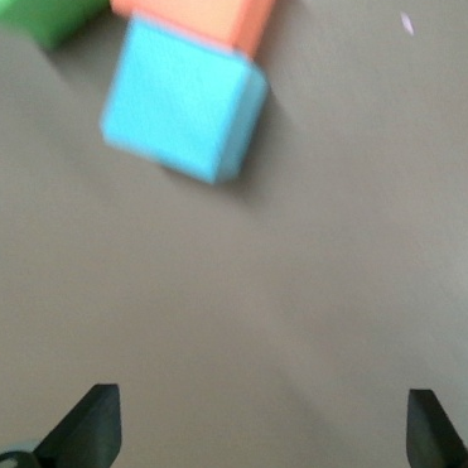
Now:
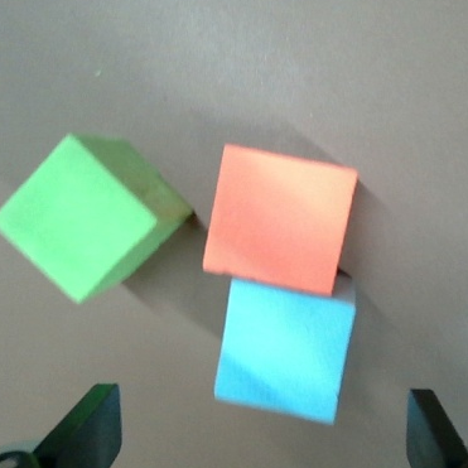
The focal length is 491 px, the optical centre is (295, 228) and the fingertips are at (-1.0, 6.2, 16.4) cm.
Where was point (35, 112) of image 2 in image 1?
out of view
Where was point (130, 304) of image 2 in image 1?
[49, 79]
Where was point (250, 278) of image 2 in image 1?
[150, 11]
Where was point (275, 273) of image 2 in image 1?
[176, 9]
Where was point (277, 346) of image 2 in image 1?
[168, 87]
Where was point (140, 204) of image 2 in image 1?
out of view
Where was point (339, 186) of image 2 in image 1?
out of view
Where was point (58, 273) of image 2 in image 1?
out of view
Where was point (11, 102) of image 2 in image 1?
out of view
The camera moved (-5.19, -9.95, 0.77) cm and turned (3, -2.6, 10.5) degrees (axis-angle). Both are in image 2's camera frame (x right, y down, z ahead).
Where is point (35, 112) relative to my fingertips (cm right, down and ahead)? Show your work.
In image 1: out of view, so can't triangulate
Estimated depth: about 29.0 cm
Right of the camera: about -15.5 cm
Down from the camera: about -6.9 cm
From the fingertips = (right, down, depth) - fingertips = (-15.5, -6.9, 29.0) - (-1.0, 6.2, 16.4) = (-14.5, -13.1, 12.6) cm
Would the fingertips close on that exact spot? no
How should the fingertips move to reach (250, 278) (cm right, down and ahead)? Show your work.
In image 1: (150, 11)
Lens distortion: small
Without the rotation = (150, 11) rotated by (-3, 2.6, -10.5) degrees = (143, 70)
Shift in y = 70 - 278 = -208 px
Pixels from centre = 70 - 228 = -158 px
Depth = (focal length * move down - pixels from centre * move ahead) / shift = (491 * (-9.95) - (-158) * 0.77) / (-208) = (-4885.45 - (-121.66)) / (-208) = -4763.79 / (-208) = 22.9 cm
Right of the camera = (x - centre x) * depth / focal length = (250 - 295) * 22.9 / 491 = -2.1 cm
Down from the camera = (y - centre y) * depth / focal length = (278 - 228) * 22.9 / 491 = 2.3 cm
From the fingertips = (right, down, depth) - fingertips = (-2.1, 2.3, 22.9) - (-1.0, 6.2, 16.4) = (-1.1, -3.9, 6.5) cm
Would the fingertips close on that exact spot? no
